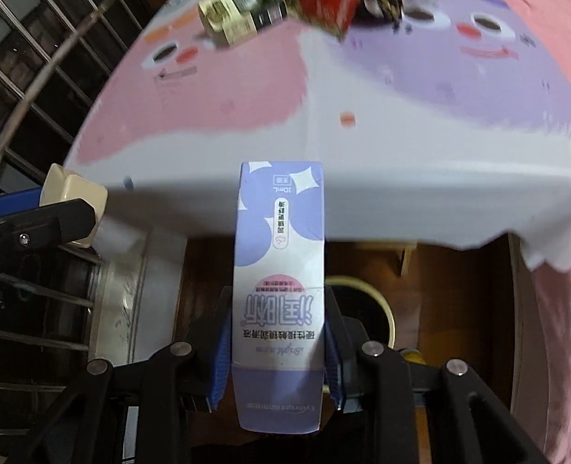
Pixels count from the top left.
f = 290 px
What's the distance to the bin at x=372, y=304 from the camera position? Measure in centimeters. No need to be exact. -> About 59 cm.
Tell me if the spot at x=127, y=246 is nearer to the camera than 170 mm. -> no
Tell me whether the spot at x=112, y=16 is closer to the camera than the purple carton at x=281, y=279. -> no
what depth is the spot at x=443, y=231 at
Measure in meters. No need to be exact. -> About 0.25 m.
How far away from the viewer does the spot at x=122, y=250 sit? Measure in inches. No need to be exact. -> About 16 in from the camera.
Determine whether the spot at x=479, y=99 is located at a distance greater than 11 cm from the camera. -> yes
